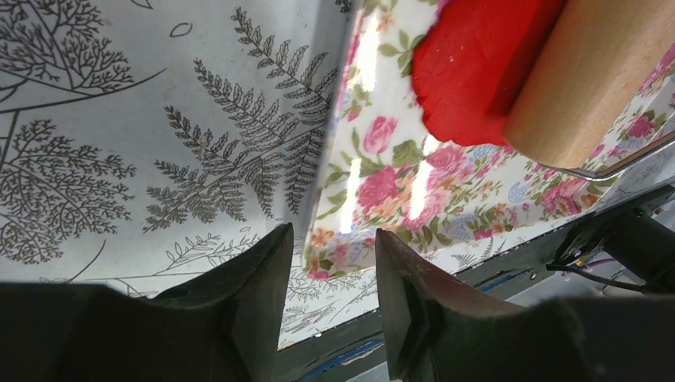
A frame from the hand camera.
### What would the coordinates of the wooden roller be in the camera's reference frame (x right, y down, z forward), in mm?
103, -60, 127

### Tell me where the red dough is, measured from the fingertips: x, y, z in mm, camera axes x right, y down, z forward.
63, -81, -3

